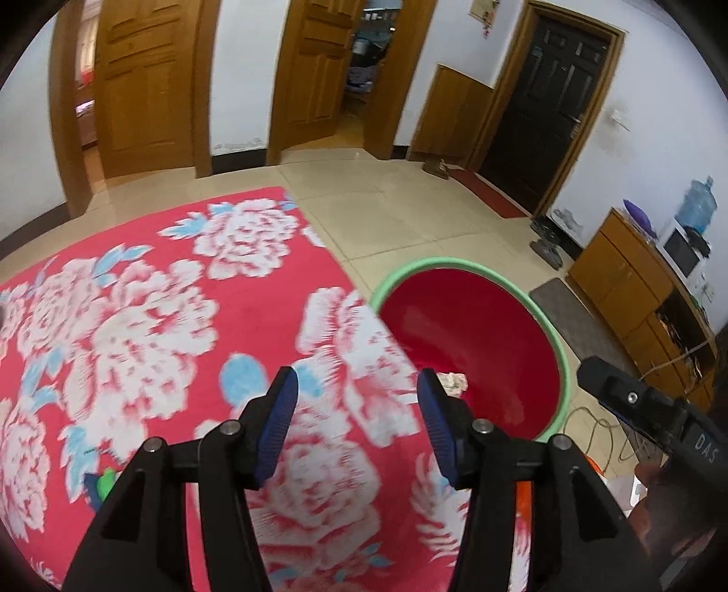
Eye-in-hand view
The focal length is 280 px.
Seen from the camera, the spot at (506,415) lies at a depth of 33 centimetres.
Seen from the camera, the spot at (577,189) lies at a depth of 153 centimetres.
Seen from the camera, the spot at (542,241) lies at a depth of 166 centimetres.
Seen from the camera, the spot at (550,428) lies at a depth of 20 centimetres.
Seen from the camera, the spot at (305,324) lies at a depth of 21 centimetres.
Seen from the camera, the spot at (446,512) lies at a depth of 13 centimetres.
